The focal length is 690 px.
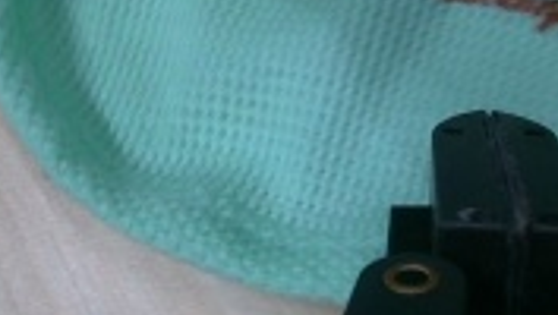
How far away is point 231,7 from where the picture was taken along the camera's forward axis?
13.6 centimetres

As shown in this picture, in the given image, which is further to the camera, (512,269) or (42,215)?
(42,215)

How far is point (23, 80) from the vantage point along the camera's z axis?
0.144m

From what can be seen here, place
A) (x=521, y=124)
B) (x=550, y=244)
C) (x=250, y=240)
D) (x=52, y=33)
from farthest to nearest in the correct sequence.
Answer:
(x=52, y=33) → (x=250, y=240) → (x=521, y=124) → (x=550, y=244)

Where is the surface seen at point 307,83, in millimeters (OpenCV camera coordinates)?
(5, -13, 124)

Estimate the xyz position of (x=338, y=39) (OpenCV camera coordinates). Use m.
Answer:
(0.011, -0.022, 0.125)

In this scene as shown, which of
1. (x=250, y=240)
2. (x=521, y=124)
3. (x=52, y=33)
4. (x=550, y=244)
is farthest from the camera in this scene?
(x=52, y=33)

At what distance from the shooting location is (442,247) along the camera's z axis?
0.072 metres

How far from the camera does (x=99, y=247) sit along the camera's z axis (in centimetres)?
13.1

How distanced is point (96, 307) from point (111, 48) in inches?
1.97

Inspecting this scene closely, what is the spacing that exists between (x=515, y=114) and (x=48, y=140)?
3.39 inches

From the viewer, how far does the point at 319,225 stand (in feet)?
0.358

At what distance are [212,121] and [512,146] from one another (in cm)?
6.1

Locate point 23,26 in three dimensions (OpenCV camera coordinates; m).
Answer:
(-0.050, -0.027, 0.149)

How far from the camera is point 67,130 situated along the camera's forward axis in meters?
0.138

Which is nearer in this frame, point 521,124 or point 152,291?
point 521,124

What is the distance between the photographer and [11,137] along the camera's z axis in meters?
0.145

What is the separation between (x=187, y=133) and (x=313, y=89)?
0.025m

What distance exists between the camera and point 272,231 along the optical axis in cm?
12.1

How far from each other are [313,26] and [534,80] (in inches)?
1.77

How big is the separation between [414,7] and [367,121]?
0.028 m

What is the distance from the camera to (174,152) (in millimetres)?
132

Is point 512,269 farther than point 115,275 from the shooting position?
No
